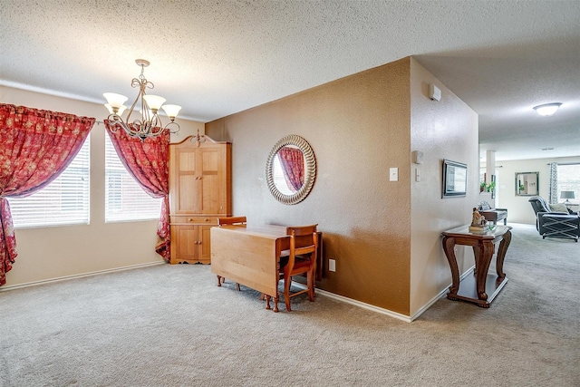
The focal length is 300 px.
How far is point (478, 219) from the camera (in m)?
3.195
